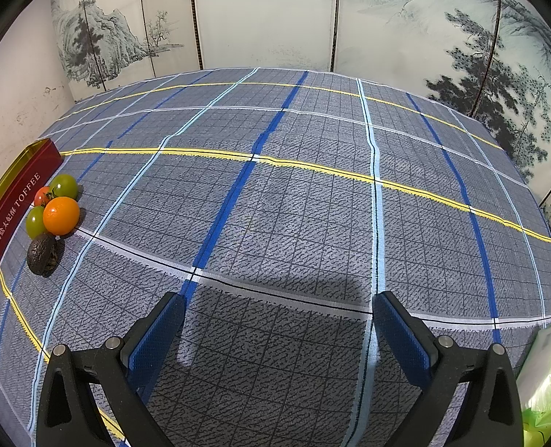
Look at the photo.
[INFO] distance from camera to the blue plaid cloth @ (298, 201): 0.15 m
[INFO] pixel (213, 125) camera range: 0.23 m
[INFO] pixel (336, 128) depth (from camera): 0.22 m
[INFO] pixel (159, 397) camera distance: 0.08 m
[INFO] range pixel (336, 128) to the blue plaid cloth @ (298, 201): 0.12 m
